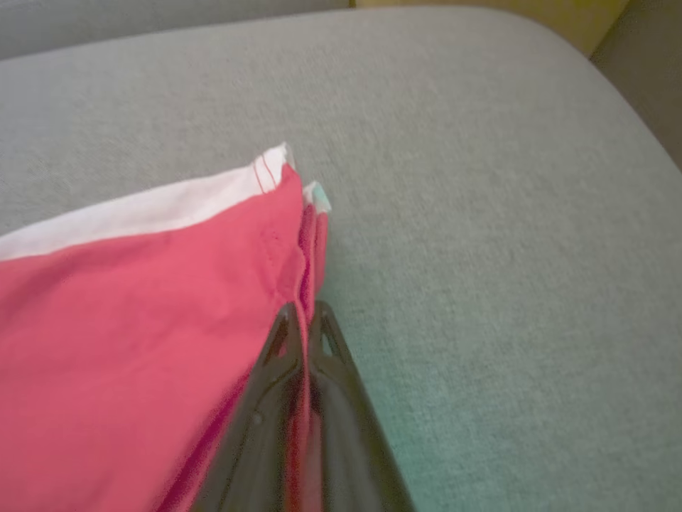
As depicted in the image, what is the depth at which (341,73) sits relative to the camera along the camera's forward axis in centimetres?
23.0

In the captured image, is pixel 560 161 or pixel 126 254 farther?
pixel 560 161

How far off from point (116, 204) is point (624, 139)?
0.939 feet

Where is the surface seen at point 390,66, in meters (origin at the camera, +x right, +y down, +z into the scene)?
(0.031, -0.121, 0.237)

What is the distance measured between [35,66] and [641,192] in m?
0.392

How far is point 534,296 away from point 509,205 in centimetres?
4.9

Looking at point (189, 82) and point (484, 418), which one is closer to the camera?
point (484, 418)

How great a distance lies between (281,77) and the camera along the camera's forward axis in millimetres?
224

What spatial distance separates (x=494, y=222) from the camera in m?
0.184

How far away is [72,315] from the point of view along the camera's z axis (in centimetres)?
12.3

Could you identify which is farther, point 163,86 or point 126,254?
point 163,86

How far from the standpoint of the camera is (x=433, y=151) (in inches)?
7.95

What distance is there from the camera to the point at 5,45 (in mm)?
348

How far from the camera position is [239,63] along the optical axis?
0.757 feet

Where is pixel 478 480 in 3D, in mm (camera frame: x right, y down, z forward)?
(52, 84, 129)

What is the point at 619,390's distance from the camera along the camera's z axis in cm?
15.1

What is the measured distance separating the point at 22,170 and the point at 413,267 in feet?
0.705

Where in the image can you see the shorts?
[57, 342]
